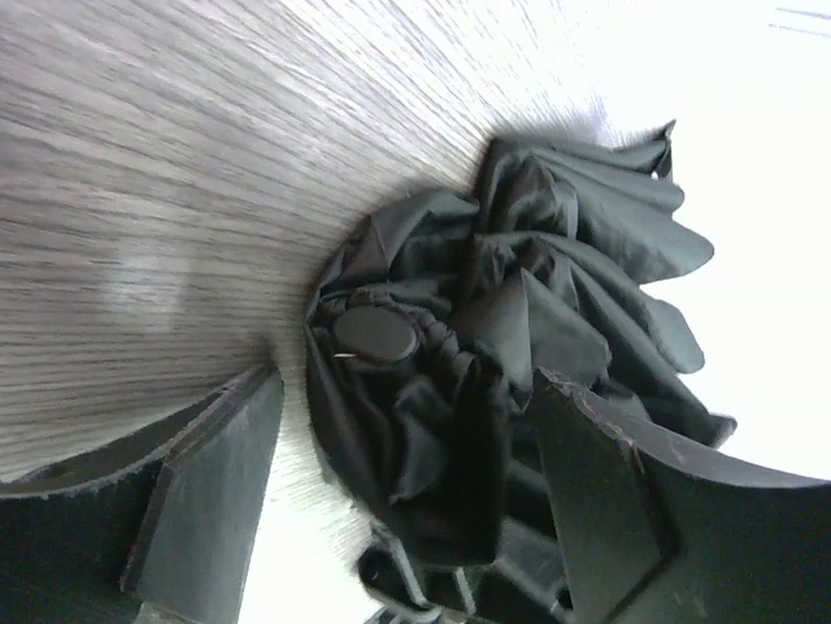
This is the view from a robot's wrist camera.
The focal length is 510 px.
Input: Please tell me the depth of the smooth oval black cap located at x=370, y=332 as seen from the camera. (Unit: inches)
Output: The smooth oval black cap located at x=370, y=332 sits about 5.2 in away.
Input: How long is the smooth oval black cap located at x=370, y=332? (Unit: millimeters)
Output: Roughly 22 mm.
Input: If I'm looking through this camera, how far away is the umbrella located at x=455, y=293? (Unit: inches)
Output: Its depth is about 6.7 in.
